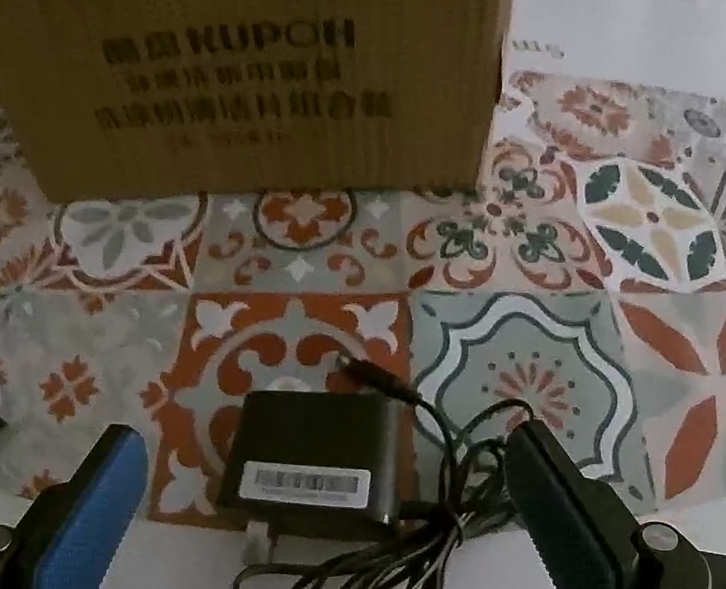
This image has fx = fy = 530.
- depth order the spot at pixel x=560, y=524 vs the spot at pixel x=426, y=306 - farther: spot at pixel x=426, y=306
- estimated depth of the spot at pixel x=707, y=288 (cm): 22.2
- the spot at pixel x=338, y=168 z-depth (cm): 24.0
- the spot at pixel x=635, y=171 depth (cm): 27.1
